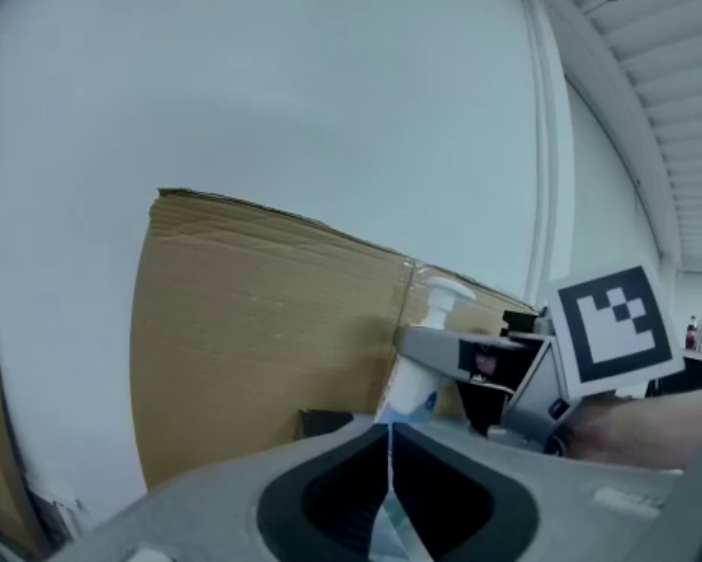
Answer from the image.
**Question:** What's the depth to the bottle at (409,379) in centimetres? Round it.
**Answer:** About 17 cm from the camera.

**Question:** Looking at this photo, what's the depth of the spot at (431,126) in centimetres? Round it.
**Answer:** Somewhere near 32 cm.

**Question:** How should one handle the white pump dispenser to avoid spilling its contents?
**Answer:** Grip it firmly around the body, keep it upright, and avoid pressing down on the pump head.

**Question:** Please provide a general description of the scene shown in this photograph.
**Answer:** A hand at the right operates a grey gripping device bearing a black-and-white square marker, which is positioned at a white pump bottle. Brown cardboard stands behind the bottle against a pale wall. The dark jaws of another gripper are visible at the bottom of the view.

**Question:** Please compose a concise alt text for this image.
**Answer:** A hand-operated grey gripper with a black-and-white marker reaches a white pump bottle in front of brown cardboard.

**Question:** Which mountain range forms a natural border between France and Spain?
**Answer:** The Pyrenees

